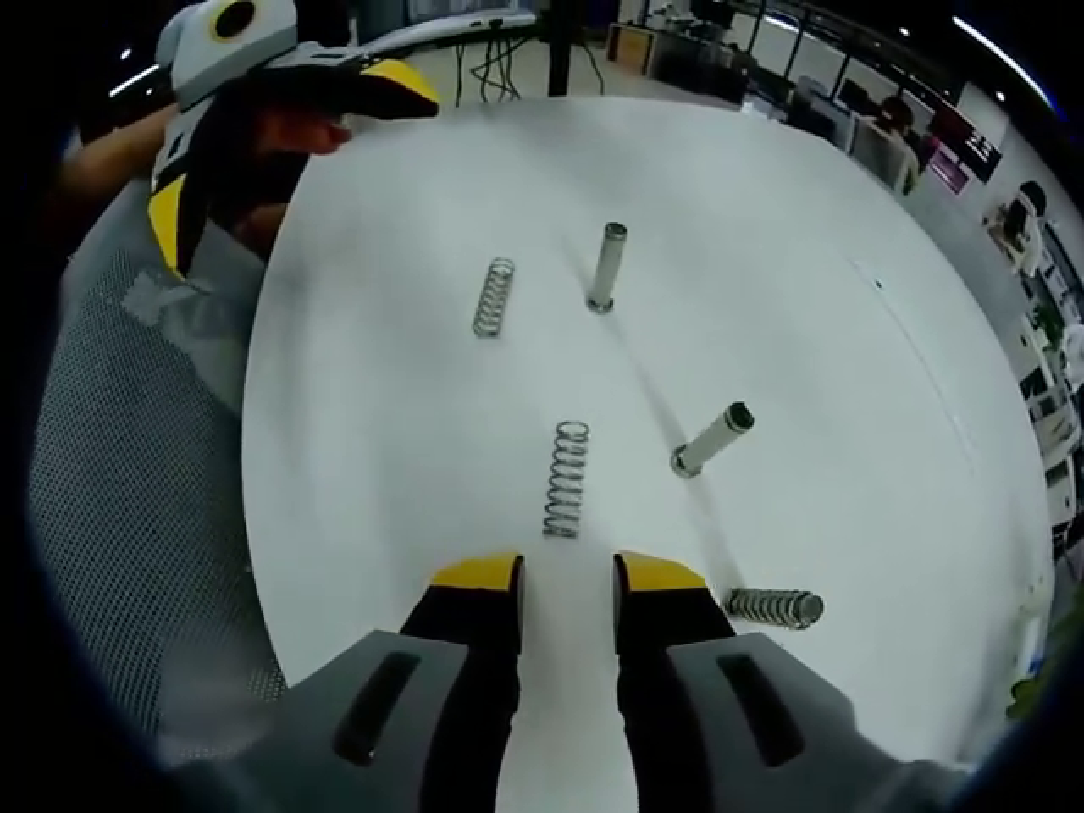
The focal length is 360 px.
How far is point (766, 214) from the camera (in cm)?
29.4
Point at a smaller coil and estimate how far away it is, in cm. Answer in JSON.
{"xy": [781, 608], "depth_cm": 9.7}
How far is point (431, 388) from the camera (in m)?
0.181
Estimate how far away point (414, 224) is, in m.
0.245
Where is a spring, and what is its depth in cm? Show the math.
Position in the image: (569, 444)
Edges: (560, 535), (574, 422)
Span in pixels = √((574 − 560)² + (535 − 422)²) = 114 px
Real span ≈ 5.5 cm
Distance = focal length × real span / span in pixels = 360 × 5.5 / 114 = 17.4 cm
